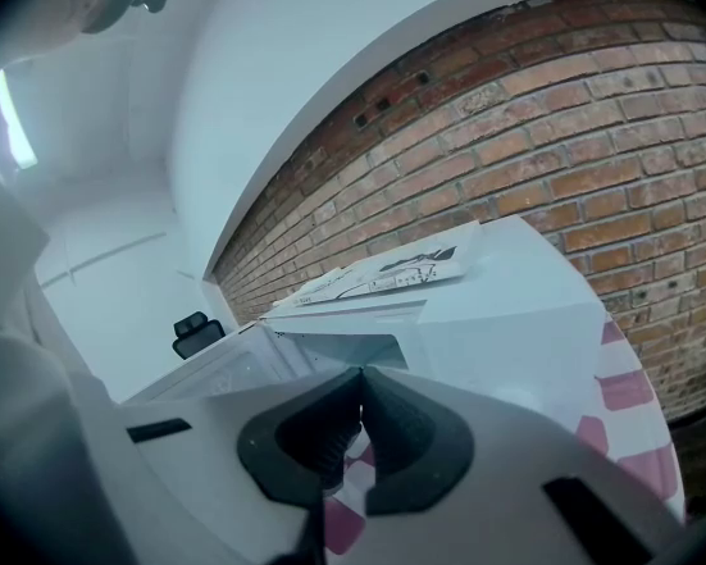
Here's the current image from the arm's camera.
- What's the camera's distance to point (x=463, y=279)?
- About 124 millimeters.
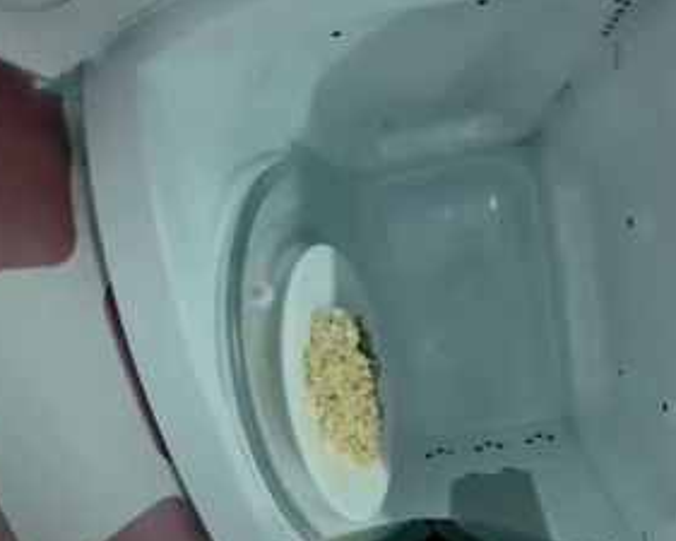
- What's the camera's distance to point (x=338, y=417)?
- About 182 millimeters.
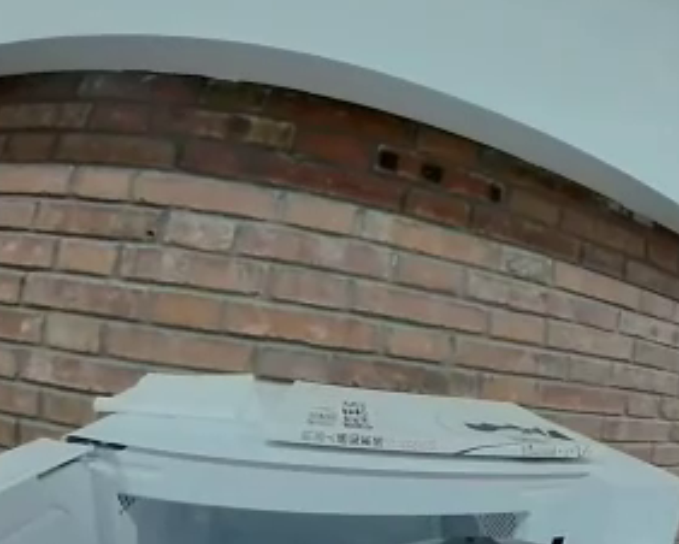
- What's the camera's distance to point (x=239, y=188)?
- About 603 millimeters.
